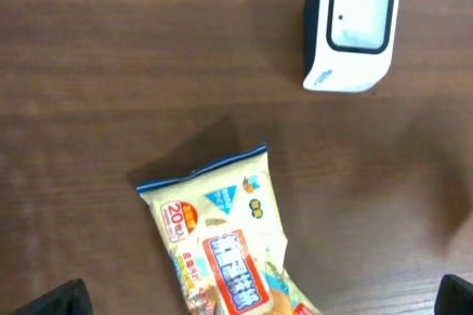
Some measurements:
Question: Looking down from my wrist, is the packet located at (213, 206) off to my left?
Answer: Yes

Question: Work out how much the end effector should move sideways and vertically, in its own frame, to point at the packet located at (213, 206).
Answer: Left by 0.053 m / down by 0.113 m

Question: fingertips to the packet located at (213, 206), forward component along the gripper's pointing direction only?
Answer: 0.232 m

